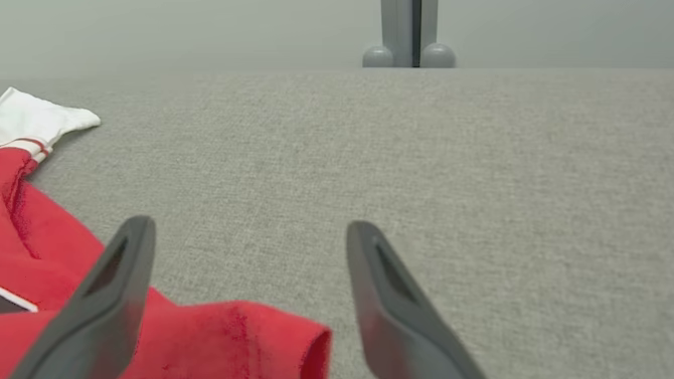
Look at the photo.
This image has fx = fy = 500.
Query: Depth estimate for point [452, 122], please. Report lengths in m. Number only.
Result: 0.282
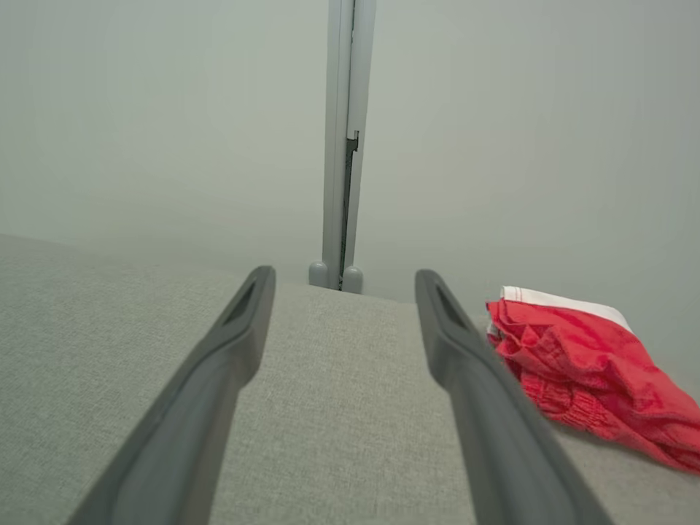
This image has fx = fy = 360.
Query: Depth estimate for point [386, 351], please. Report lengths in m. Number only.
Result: 0.321
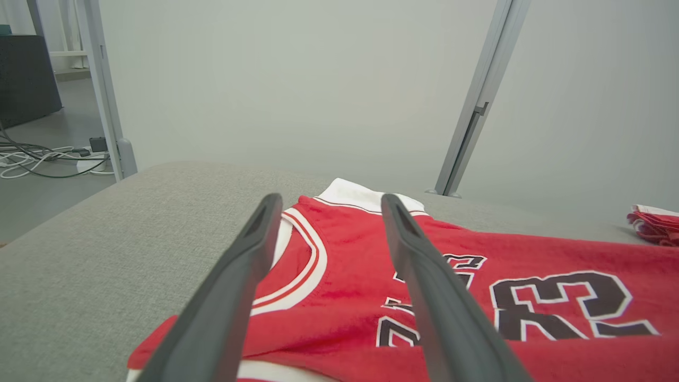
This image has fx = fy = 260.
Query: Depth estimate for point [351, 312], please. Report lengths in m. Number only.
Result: 0.193
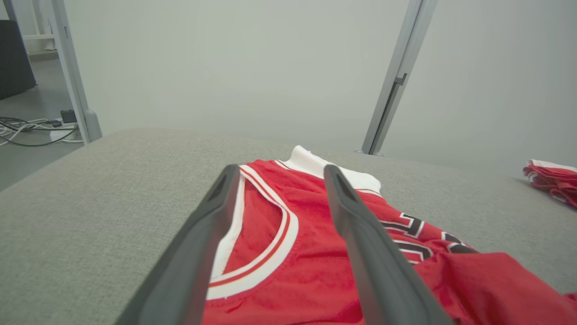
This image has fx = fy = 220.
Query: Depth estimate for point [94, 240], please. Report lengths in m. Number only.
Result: 0.204
